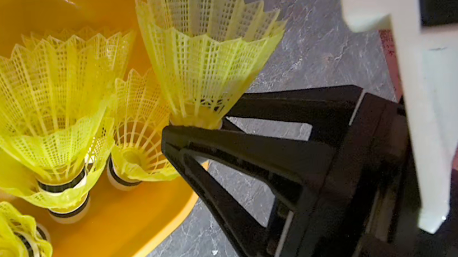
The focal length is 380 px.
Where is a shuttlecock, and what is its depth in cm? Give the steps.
Location: (210, 38)
Edges: (154, 70), (284, 26)
Size in pixels = √((284 - 154)² + (70 - 26)²) = 137 px
True size ≈ 5.9 cm
Distance from the camera = focal length · true size / size in pixels = 380 · 5.9 / 137 = 16.4 cm
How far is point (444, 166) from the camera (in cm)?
11.2
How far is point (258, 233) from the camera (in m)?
0.164
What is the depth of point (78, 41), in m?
0.194
